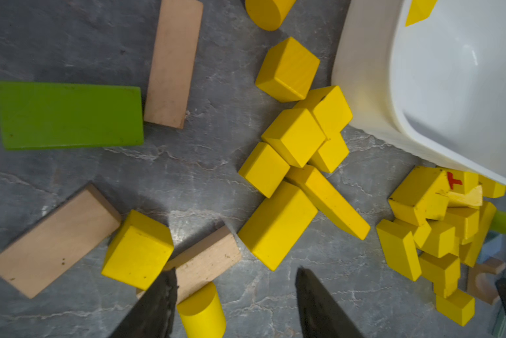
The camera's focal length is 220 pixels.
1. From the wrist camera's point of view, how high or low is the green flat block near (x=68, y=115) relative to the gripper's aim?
Up by 2.2 inches.
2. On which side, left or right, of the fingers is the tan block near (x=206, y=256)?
Left.
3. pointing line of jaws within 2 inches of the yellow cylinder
No.
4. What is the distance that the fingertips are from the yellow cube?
2.5 inches.
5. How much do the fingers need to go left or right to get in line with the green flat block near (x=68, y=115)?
Left by 3.1 inches.
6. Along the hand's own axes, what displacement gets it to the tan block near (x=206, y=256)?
Left by 0.7 inches; down by 1.8 inches; forward by 2.0 inches.
